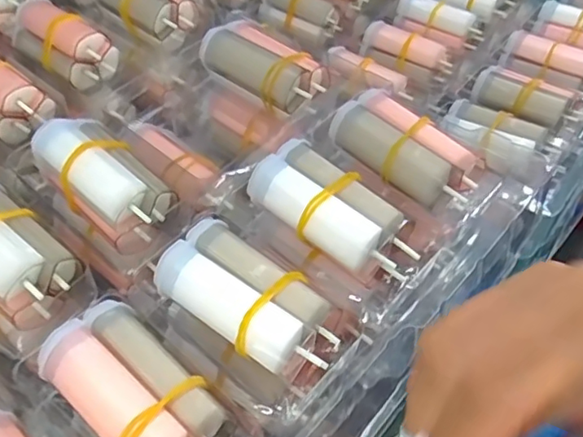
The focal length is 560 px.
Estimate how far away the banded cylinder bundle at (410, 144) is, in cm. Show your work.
Edge pixels: (343, 104), (459, 187)
Real size ≈ 6.4 cm
Apparent size = √((459 - 343)² + (187 - 104)²) = 143 px
Depth = focal length × real size / apparent size = 560 × 6.4 / 143 = 25.1 cm
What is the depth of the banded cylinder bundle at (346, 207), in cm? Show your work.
Edge pixels: (266, 156), (419, 259)
Real size ≈ 7.6 cm
Apparent size = √((419 - 266)² + (259 - 156)²) = 184 px
Depth = focal length × real size / apparent size = 560 × 7.6 / 184 = 23.1 cm
